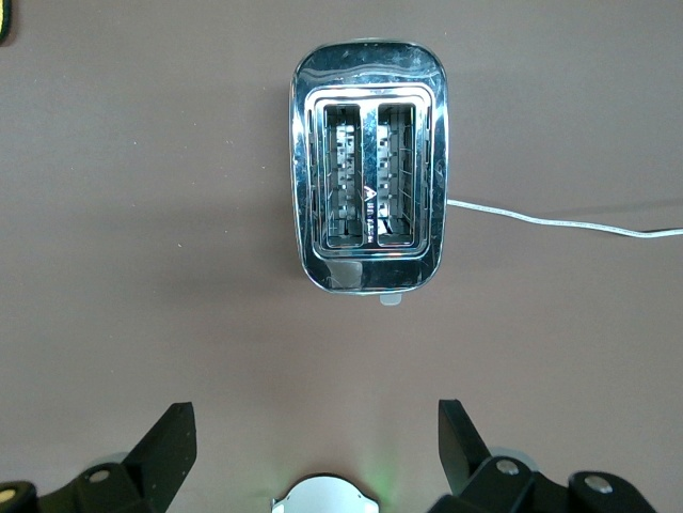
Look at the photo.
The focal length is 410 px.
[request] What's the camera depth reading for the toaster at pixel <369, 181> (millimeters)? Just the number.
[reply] 407
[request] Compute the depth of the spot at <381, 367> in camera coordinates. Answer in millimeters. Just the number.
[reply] 655
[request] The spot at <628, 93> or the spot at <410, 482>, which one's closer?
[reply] spot at <628, 93>
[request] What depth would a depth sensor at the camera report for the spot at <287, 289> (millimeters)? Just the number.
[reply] 623
